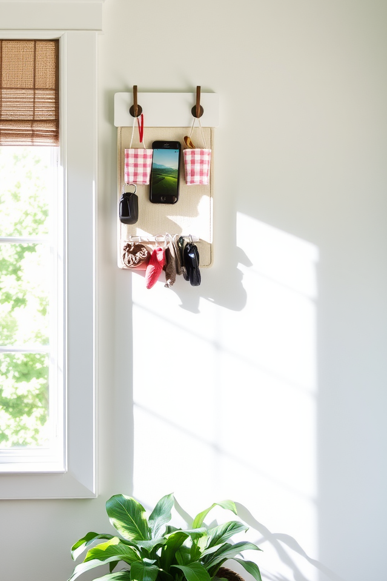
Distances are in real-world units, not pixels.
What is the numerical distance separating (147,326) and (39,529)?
0.75m

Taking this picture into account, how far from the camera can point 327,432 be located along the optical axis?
2.18 meters

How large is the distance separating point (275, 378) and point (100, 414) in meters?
0.59

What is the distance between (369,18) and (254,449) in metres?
1.45

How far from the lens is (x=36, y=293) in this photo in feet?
7.52

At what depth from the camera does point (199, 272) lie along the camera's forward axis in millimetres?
2108

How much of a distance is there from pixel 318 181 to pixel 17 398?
125cm

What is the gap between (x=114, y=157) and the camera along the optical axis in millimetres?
2174

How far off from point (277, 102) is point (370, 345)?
85cm

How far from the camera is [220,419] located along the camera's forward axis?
2.20m

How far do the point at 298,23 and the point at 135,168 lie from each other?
0.71 metres

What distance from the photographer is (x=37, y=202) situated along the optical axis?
2272mm

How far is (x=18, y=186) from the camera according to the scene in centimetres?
227

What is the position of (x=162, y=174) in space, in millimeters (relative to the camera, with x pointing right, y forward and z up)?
(-100, 2128, 371)

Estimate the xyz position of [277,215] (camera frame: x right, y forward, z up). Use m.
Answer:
(0.28, 2.16, 0.24)

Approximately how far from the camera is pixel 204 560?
2.00 m

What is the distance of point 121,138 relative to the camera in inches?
84.4

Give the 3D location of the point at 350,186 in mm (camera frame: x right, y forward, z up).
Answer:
(512, 2152, 340)
